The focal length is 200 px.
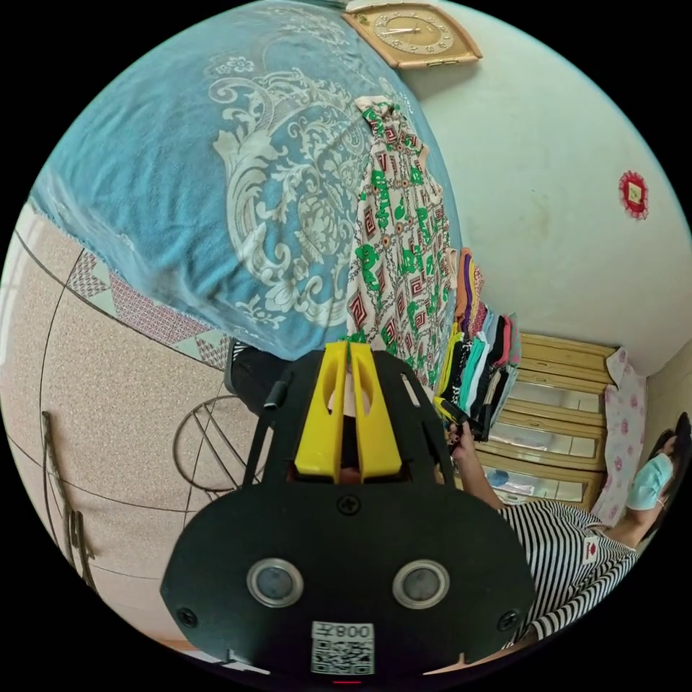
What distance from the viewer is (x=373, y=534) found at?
1.58 inches

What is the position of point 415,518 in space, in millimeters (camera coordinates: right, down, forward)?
(19, 46, 43)

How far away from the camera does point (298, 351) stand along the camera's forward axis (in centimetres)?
39.4

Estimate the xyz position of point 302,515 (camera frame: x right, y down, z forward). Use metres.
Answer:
(-0.013, 0.044, 0.044)

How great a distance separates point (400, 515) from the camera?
0.04 meters

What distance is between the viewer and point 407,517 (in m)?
0.04

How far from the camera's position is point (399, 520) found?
0.141 ft

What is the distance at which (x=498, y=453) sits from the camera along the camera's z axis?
149.2cm

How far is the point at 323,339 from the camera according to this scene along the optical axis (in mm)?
361

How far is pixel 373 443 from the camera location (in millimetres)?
69

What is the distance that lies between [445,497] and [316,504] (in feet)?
0.12

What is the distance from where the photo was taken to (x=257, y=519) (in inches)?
1.63

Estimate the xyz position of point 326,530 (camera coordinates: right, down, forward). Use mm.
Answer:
(-6, 47, 41)
